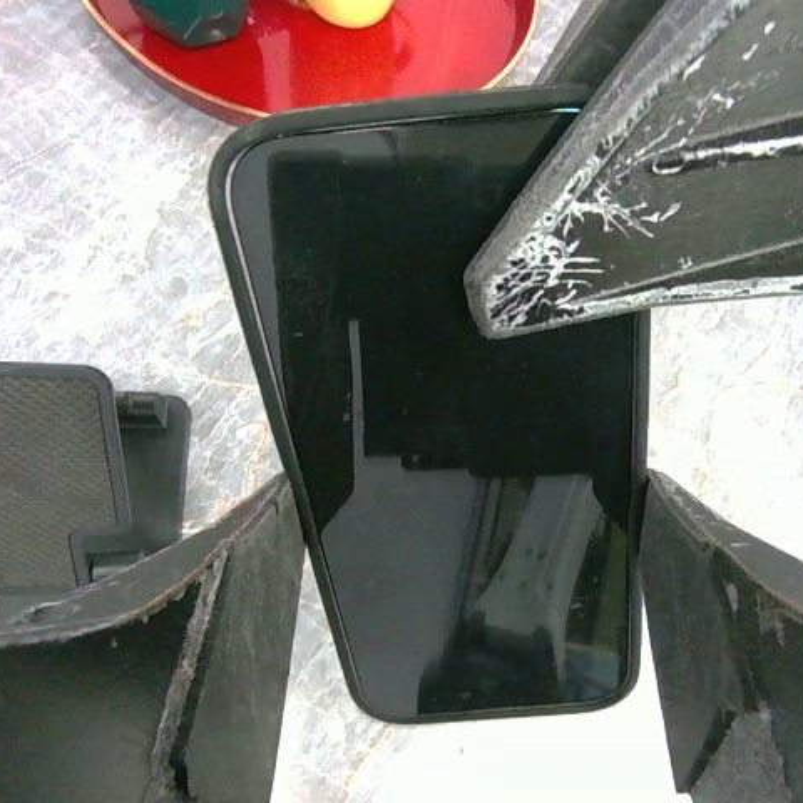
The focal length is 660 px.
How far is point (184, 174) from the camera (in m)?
0.375
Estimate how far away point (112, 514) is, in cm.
22.9
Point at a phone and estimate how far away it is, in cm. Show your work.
Position in the image: (464, 467)
Opposite edges: (282, 452), (646, 358)
Span in pixels = √((646 - 282)² + (452 - 358)²) = 376 px
Actual span ≈ 7.4 cm
Distance = focal length × actual span / span in pixels = 660 × 7.4 / 376 = 13.0 cm
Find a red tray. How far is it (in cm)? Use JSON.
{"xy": [288, 59], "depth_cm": 41.5}
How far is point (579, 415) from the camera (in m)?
0.129
